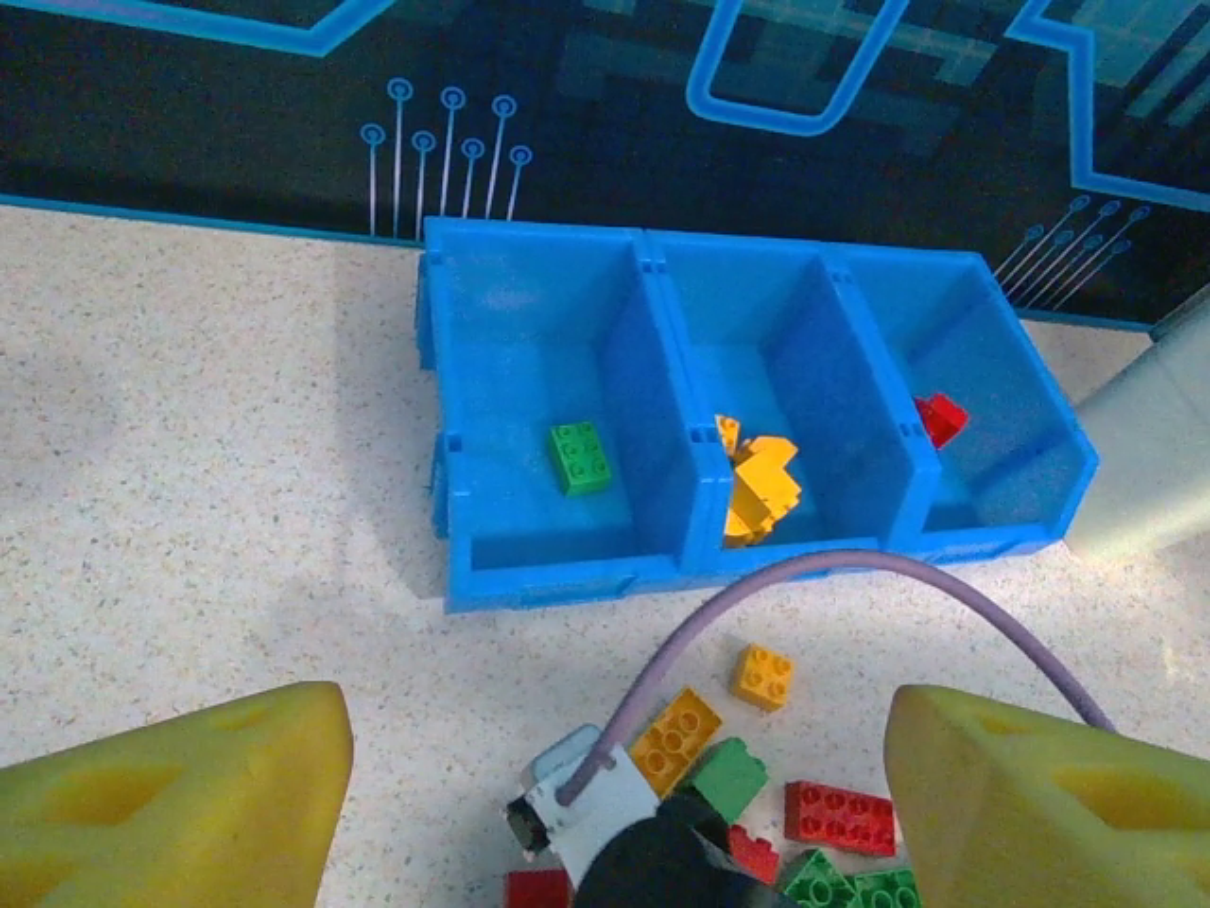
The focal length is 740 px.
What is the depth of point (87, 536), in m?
0.429
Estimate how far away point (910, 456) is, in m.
0.476
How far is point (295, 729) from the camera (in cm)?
7.9
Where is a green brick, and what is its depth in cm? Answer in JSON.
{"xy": [581, 456], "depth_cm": 51.9}
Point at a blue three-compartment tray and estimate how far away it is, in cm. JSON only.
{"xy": [570, 570], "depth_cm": 43.7}
